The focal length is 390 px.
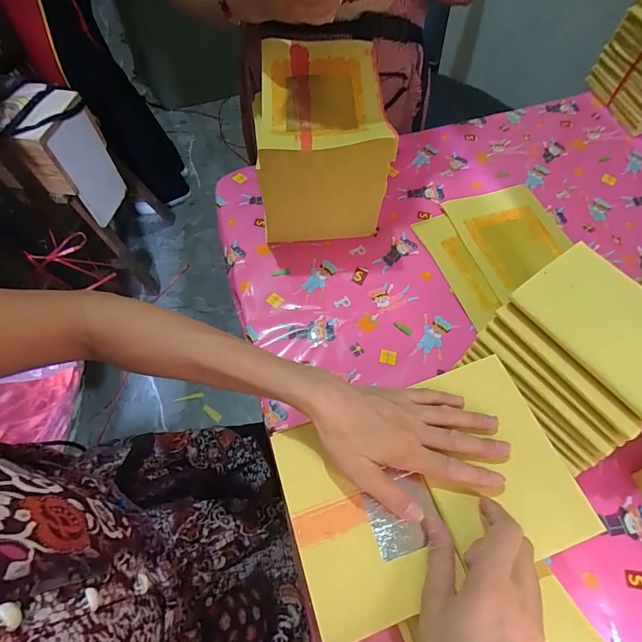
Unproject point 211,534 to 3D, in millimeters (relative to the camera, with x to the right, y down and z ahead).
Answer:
(-128, 249, 462)

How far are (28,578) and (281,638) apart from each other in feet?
1.22

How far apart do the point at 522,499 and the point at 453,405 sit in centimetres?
9.1

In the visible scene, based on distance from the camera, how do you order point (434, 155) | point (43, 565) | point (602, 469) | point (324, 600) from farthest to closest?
point (434, 155) → point (602, 469) → point (324, 600) → point (43, 565)

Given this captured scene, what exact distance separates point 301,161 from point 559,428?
1.319 feet

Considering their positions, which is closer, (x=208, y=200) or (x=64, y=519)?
(x=64, y=519)

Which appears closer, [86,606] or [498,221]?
[86,606]

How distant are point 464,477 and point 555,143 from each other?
629mm

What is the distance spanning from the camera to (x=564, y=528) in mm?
316

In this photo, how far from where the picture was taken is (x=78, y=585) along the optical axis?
228 mm

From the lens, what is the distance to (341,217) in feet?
1.73

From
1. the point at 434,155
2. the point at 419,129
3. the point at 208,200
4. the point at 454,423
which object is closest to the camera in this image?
the point at 454,423

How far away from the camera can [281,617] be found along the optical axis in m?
0.48

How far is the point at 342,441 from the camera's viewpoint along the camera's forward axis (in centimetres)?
30.7

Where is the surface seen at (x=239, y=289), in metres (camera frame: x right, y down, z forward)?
(-0.115, -0.046, 0.544)

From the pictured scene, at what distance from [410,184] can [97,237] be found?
1012 mm

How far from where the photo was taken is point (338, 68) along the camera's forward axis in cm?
51.0

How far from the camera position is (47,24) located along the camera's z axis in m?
1.08

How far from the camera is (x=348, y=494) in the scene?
33.6 cm

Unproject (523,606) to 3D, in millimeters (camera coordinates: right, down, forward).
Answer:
(133, 186, 257)

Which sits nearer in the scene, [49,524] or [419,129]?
[49,524]

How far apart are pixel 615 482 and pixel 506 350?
0.628ft

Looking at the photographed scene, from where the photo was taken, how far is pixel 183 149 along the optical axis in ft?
5.96
